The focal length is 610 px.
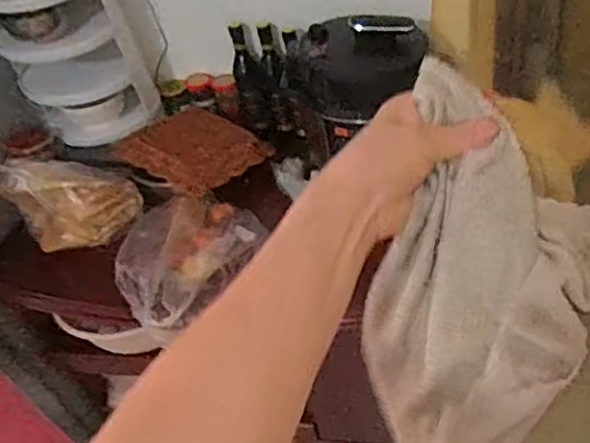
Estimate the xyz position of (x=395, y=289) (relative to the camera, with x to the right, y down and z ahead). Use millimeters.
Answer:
(73, 48, 430)

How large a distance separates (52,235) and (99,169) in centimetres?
14.9

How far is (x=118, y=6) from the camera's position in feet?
4.366

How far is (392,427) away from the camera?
430 millimetres

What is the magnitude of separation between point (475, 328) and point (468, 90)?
6.38 inches

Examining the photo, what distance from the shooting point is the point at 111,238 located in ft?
4.424

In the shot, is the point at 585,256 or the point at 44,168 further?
the point at 44,168

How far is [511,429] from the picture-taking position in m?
0.375

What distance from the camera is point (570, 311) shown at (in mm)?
362

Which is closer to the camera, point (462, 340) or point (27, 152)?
point (462, 340)

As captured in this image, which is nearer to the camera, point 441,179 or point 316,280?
point 316,280

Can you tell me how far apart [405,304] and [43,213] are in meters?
0.970

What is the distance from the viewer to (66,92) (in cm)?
134.5

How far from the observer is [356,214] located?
14.78 inches

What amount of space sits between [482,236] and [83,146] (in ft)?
3.766

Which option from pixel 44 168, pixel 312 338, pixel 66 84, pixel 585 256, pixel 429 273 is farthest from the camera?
pixel 66 84

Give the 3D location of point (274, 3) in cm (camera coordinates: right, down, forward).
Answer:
(-3.5, -56.6, 170.4)

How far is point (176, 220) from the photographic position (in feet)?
4.162

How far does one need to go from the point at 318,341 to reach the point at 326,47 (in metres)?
0.884

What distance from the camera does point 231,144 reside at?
1332 mm

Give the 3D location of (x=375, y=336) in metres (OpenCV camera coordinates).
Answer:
(0.061, 0.085, 0.448)

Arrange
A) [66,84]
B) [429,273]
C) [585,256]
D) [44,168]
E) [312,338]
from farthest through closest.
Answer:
1. [66,84]
2. [44,168]
3. [429,273]
4. [585,256]
5. [312,338]

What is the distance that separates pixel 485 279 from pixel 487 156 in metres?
0.082
